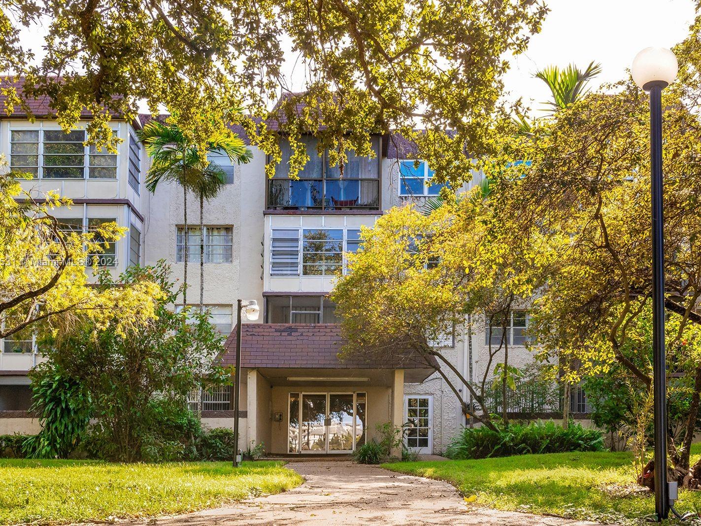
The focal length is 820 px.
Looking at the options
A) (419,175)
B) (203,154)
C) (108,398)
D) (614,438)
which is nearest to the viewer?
(203,154)

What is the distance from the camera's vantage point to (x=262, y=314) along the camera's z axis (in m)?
28.9

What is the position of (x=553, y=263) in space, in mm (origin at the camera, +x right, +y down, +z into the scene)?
(3162, 15, 12734)

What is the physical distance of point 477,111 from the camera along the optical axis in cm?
997

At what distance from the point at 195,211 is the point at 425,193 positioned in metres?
8.58

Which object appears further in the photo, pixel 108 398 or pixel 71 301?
pixel 108 398

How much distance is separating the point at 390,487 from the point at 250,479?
2.53 meters

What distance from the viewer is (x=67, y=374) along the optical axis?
19707 millimetres

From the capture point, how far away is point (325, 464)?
72.4 feet

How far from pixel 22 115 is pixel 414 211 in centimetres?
1377

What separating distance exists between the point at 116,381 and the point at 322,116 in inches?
421

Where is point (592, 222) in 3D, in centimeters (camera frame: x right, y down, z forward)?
(351, -58, 1182)

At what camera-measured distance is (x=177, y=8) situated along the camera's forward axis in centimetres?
1000

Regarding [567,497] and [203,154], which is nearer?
[567,497]

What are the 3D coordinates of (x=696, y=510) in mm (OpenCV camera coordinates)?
(3763, 2691, 8887)

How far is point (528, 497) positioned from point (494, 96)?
17.7ft

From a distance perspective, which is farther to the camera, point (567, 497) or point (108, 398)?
point (108, 398)

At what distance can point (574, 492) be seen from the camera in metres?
11.4

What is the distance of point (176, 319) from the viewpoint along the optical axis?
1998cm

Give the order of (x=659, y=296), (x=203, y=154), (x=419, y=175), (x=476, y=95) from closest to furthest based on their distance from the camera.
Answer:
(x=659, y=296)
(x=476, y=95)
(x=203, y=154)
(x=419, y=175)

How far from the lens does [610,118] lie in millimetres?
10733

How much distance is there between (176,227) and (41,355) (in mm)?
10971

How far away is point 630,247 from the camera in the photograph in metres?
11.9
